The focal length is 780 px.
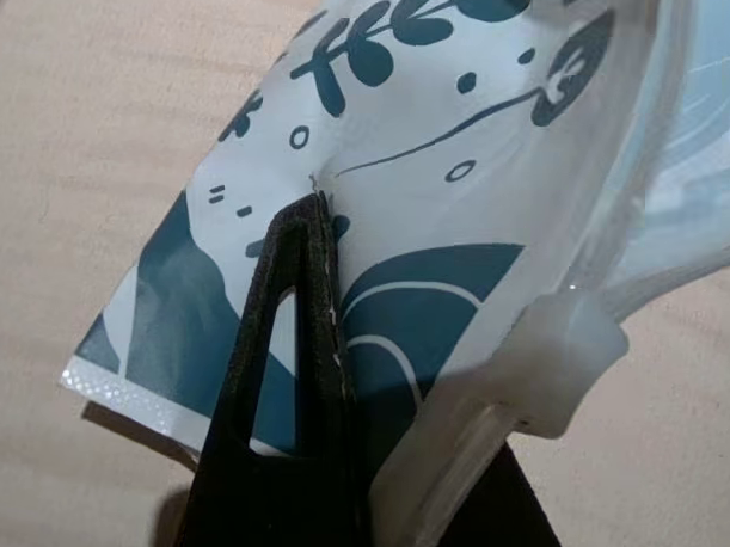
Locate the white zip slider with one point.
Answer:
(562, 358)

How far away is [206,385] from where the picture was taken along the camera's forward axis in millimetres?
129

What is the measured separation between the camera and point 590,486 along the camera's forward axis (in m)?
0.158

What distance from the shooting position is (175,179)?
16.4cm

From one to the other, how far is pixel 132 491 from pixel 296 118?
77 mm

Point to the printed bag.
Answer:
(454, 108)

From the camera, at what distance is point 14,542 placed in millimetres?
139

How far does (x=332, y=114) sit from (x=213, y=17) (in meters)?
0.058

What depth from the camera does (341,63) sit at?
14.3 cm

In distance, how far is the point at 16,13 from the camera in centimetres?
17.1

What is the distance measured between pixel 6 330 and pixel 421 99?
93 millimetres

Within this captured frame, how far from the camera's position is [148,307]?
0.128 m

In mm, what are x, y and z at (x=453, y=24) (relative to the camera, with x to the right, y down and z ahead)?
(15, -45, 142)

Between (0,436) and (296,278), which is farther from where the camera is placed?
(0,436)

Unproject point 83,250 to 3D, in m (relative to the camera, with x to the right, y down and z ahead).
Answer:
(-0.059, -0.005, 0.157)

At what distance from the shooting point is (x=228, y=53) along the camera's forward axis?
17.5 centimetres

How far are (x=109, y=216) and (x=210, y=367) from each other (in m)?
0.050

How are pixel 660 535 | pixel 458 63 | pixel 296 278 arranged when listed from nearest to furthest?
pixel 296 278 → pixel 458 63 → pixel 660 535

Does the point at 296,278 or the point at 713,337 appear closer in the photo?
the point at 296,278
